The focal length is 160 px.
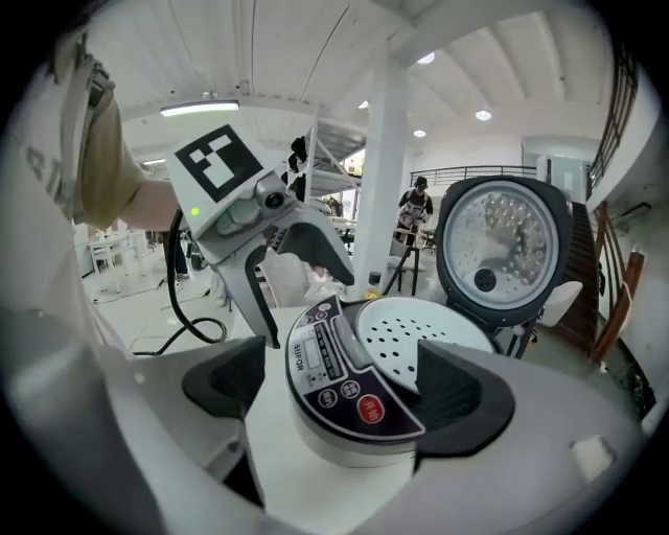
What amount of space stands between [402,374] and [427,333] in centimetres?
12.2

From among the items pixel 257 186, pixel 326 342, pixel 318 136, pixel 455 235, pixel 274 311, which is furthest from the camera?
pixel 318 136

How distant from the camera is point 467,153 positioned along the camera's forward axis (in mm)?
3849

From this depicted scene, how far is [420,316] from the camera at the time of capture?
317 mm

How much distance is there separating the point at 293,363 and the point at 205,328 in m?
1.721

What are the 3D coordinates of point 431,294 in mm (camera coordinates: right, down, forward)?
(1402, 471, 2186)

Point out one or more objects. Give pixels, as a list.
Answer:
- lid (502, 246)

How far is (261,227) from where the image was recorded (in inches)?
5.55

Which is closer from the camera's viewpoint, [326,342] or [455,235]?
[326,342]

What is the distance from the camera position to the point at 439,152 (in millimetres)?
4737

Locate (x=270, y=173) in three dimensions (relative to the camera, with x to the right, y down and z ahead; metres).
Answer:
(-0.066, -0.085, 0.130)

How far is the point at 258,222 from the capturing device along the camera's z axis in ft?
0.453

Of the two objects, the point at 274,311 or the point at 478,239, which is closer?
the point at 478,239

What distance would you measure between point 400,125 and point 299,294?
1.497 meters

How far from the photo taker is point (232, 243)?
0.421ft

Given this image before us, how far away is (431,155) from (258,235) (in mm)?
7589

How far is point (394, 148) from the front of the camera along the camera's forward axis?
3.287 feet

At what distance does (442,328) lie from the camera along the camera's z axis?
0.284 metres
